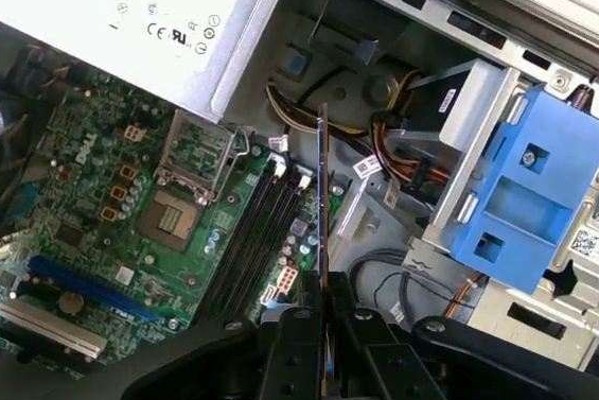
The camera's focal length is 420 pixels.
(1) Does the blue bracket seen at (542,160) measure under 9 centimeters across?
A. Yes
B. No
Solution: A. Yes
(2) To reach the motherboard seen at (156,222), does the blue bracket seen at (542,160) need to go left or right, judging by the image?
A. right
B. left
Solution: B. left
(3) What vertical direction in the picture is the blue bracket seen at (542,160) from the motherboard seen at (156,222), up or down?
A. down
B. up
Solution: B. up
